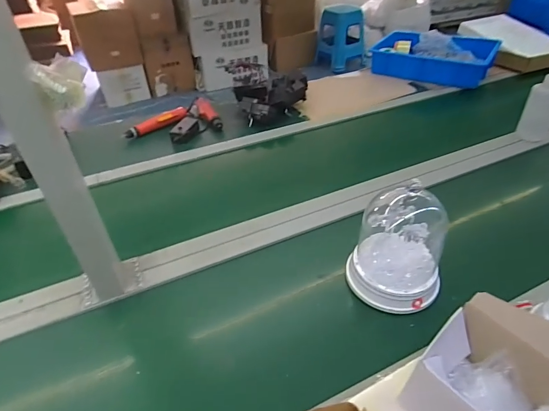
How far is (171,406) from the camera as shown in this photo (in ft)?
2.32

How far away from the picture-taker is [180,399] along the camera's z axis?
71.0 centimetres

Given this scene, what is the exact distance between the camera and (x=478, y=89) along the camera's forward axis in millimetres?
1222

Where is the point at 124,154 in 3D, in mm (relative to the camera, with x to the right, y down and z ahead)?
(-454, -155, 1094)

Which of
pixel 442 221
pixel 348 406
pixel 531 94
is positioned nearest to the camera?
pixel 348 406

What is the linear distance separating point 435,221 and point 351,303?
9.37 inches

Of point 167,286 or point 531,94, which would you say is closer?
point 167,286

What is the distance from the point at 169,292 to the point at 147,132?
0.53 m

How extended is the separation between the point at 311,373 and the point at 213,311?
239 millimetres

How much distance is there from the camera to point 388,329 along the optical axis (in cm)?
59.3

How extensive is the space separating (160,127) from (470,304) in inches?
37.14

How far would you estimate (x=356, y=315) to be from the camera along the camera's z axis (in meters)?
0.66

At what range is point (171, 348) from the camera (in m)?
0.74

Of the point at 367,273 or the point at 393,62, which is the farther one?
the point at 393,62

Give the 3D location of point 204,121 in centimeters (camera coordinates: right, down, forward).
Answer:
(-21.4, -25.8, 111.3)

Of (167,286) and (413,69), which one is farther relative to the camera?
(413,69)

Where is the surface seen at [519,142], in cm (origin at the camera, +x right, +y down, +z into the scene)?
(64.3, -16.6, 95.0)

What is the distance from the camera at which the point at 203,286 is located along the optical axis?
75.8 cm

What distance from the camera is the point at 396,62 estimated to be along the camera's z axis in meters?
1.27

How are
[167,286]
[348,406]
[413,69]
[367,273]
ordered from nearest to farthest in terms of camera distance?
[348,406] < [367,273] < [167,286] < [413,69]

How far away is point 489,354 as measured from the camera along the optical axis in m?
0.44

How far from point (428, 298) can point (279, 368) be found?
0.30 metres

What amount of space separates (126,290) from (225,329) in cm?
23.0
